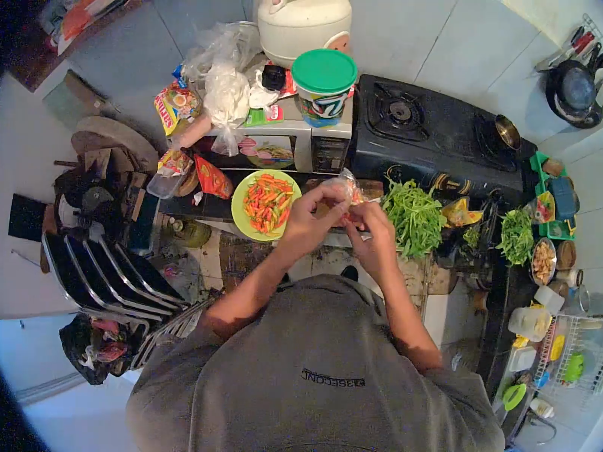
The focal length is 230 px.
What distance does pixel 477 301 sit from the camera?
122.9cm

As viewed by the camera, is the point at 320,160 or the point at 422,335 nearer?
the point at 422,335

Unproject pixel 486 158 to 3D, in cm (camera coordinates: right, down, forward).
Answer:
(64.6, -24.2, 60.1)

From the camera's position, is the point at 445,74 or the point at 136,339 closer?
the point at 445,74

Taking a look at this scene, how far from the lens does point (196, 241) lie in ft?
4.821

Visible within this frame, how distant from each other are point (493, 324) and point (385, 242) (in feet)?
5.011

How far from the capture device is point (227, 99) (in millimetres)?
421

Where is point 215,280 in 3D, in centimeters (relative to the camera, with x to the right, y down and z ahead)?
(-61.3, 38.4, 153.2)

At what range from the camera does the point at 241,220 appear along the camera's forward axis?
0.697 metres

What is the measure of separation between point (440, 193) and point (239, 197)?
25.78 inches

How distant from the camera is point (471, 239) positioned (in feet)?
2.131

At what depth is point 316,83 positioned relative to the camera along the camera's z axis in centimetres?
32.4

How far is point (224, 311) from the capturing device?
39.0 cm

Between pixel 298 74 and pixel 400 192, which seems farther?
pixel 400 192

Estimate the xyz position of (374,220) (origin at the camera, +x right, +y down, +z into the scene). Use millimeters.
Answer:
(115, -9, 357)

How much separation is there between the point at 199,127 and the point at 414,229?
0.611 meters

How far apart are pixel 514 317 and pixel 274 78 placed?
3.987ft

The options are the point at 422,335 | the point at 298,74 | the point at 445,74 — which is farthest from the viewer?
the point at 445,74

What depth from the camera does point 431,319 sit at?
138.3 cm

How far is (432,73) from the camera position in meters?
0.634

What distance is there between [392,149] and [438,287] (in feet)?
3.897

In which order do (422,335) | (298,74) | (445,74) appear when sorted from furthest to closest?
1. (445,74)
2. (422,335)
3. (298,74)

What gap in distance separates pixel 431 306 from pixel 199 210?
68.25 inches
